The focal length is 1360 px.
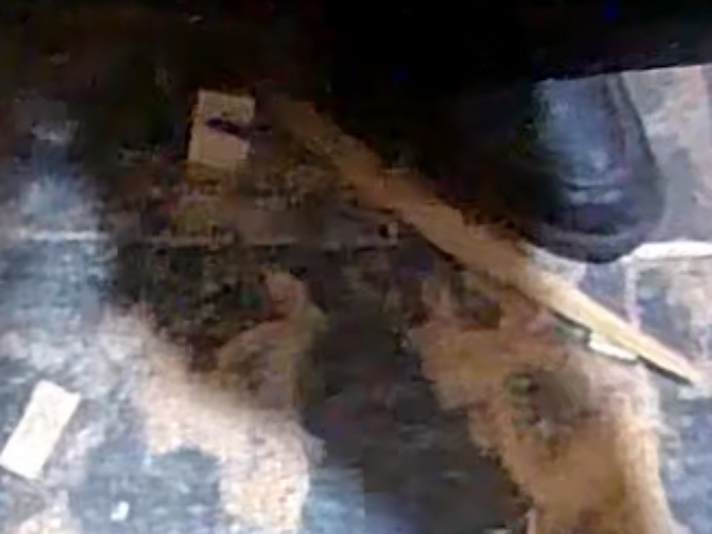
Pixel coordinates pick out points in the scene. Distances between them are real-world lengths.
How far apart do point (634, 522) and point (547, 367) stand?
73mm

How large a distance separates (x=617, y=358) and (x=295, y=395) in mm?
138

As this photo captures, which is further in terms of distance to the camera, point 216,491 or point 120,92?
point 120,92

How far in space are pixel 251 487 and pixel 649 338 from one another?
0.182 metres

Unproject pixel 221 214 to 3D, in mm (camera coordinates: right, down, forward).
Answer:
(-60, -23, 601)

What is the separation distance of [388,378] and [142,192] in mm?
137

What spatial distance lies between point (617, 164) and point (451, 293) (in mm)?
89

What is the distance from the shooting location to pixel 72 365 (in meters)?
0.568

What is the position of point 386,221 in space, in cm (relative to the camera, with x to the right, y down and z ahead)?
(1.3, -2.0, 60.2)

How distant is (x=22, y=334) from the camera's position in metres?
0.572

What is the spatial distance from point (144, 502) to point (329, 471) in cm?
7.7

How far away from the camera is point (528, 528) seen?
557 mm

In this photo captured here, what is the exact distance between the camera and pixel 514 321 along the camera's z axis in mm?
591

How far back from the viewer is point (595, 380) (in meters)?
0.585

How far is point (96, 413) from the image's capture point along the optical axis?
0.560 meters

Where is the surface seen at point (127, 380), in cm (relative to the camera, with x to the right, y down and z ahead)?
(-9.6, 4.8, 56.8)

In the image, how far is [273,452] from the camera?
561 millimetres

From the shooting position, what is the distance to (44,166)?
1.980 feet

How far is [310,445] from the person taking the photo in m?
0.565
